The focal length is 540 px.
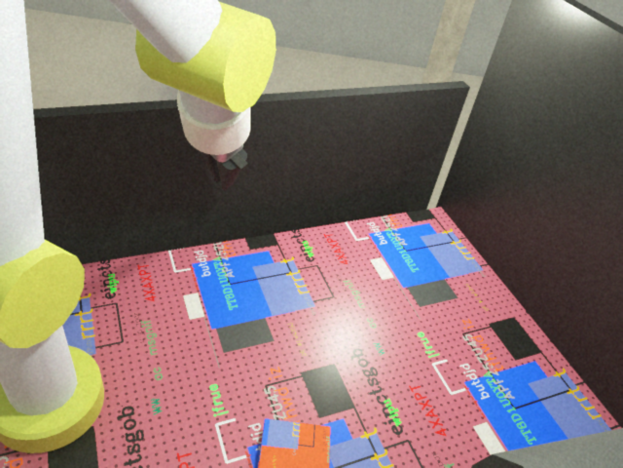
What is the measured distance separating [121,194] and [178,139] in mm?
112

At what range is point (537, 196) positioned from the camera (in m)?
0.71

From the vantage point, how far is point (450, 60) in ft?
7.47

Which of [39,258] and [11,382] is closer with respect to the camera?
[39,258]

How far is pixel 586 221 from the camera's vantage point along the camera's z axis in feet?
2.12

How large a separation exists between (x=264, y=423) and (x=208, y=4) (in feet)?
1.32

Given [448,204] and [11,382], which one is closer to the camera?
[11,382]

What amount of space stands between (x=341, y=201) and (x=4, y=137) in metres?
0.60

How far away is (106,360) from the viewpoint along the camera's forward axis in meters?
0.62

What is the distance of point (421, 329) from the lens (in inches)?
28.23

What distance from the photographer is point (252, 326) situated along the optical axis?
68.5 cm

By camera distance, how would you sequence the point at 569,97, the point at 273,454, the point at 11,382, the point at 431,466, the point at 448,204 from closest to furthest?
1. the point at 11,382
2. the point at 273,454
3. the point at 431,466
4. the point at 569,97
5. the point at 448,204

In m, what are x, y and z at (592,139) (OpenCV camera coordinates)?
(0.323, -0.108, 0.622)

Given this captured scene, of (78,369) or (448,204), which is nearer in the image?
(78,369)

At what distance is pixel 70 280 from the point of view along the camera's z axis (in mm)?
448

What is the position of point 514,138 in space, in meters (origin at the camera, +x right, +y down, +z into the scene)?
(0.276, -0.129, 0.736)

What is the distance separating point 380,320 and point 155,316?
290mm

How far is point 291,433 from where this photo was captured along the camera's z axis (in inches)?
22.02

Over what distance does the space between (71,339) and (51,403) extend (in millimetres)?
122

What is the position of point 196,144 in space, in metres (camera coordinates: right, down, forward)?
(-0.122, -0.094, 0.572)

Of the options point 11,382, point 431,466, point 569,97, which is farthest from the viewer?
point 569,97

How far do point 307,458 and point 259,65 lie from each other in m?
0.38

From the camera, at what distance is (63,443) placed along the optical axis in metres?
0.54
